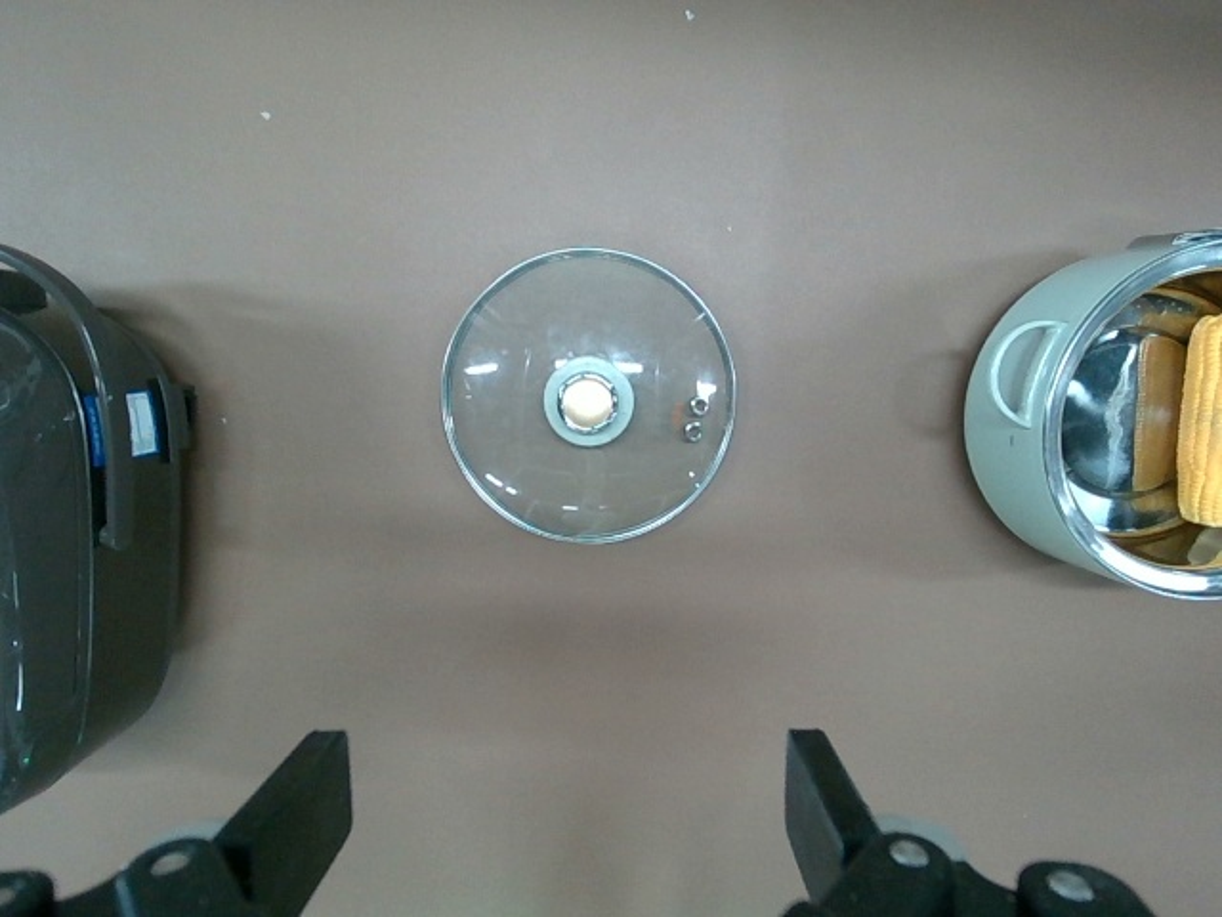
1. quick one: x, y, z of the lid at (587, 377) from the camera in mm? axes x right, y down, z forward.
-22, -67, 554
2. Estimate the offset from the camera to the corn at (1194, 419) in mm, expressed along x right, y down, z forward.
422, -35, 535
